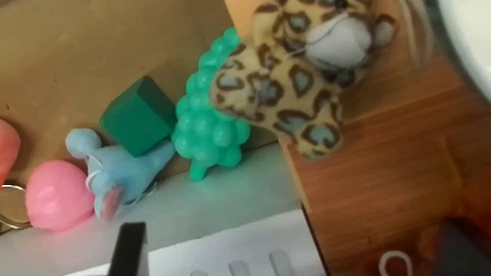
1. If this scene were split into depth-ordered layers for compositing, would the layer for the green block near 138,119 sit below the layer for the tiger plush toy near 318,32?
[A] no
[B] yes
[B] yes
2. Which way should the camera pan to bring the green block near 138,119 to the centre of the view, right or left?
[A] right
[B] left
[B] left
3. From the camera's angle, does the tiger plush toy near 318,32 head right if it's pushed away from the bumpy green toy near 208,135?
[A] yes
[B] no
[A] yes
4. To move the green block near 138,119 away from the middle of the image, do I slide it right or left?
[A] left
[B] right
[A] left
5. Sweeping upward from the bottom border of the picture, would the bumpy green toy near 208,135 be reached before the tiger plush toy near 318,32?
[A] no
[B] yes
[B] yes
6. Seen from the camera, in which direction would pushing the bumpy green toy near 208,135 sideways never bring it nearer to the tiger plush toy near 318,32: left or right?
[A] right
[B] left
[B] left
